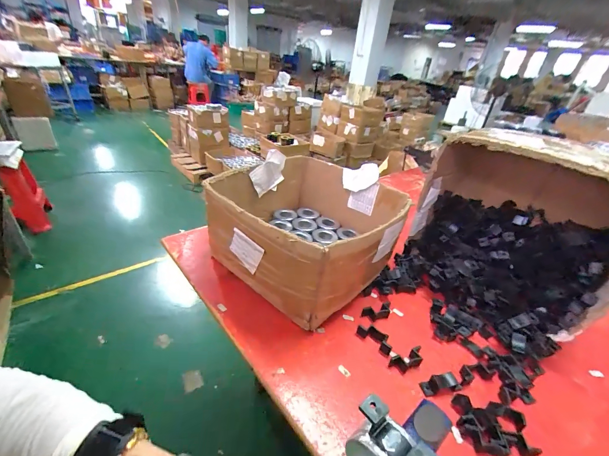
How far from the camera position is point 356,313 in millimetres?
539

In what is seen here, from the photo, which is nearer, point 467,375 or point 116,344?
point 467,375

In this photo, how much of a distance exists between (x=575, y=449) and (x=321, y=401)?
342mm

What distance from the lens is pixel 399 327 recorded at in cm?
53.3

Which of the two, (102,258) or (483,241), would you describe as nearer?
(483,241)

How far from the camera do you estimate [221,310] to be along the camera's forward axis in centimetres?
51.4

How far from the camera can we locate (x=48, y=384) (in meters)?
0.290

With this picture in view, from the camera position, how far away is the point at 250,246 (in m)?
0.484

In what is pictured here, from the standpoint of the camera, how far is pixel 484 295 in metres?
0.550

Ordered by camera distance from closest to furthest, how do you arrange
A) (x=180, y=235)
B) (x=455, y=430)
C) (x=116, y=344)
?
(x=455, y=430), (x=180, y=235), (x=116, y=344)

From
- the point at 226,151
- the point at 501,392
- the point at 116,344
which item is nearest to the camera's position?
the point at 501,392

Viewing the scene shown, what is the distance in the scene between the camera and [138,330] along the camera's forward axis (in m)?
1.421

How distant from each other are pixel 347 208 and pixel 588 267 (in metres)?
0.475

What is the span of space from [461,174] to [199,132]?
2478mm

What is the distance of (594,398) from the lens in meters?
0.448

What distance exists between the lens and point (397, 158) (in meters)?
1.649

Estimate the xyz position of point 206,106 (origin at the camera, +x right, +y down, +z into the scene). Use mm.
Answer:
(-881, -1087, 2539)

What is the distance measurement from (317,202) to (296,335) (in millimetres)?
378

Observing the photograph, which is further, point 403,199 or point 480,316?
point 403,199

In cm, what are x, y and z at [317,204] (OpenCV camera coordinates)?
(3.4, -6.4, 76.4)

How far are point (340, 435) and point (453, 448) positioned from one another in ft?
0.475

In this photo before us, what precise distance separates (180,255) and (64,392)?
0.372 m

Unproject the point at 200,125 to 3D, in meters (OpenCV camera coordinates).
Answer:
(-0.964, -0.944, 2.613)
